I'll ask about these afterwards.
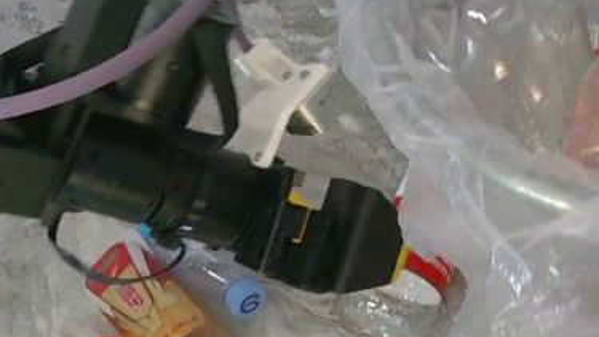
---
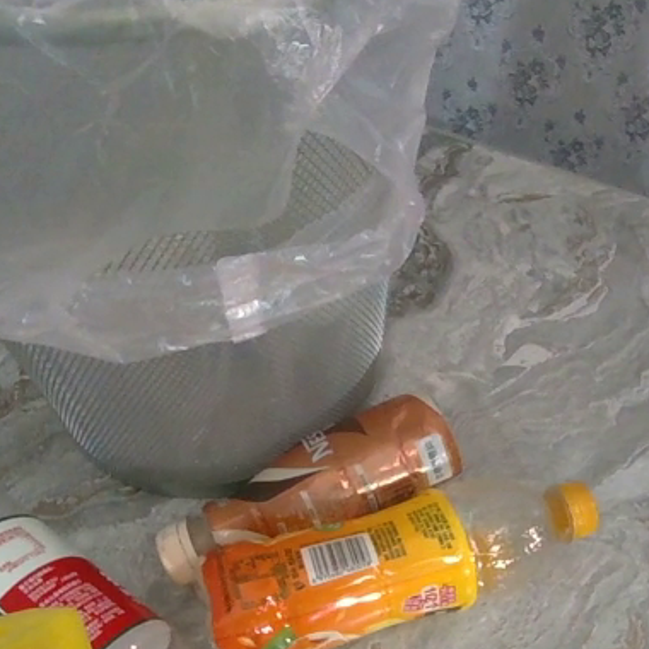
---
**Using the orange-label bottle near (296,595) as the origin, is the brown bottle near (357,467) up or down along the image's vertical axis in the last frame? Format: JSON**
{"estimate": "up"}

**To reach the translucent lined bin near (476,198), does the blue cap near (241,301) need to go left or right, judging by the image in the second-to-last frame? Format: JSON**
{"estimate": "right"}

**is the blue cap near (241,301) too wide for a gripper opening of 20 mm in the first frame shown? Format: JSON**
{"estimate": true}

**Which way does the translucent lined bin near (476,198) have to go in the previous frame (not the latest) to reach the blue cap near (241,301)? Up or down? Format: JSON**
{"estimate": "down"}

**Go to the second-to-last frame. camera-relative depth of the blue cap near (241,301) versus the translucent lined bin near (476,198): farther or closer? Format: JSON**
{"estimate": "farther"}

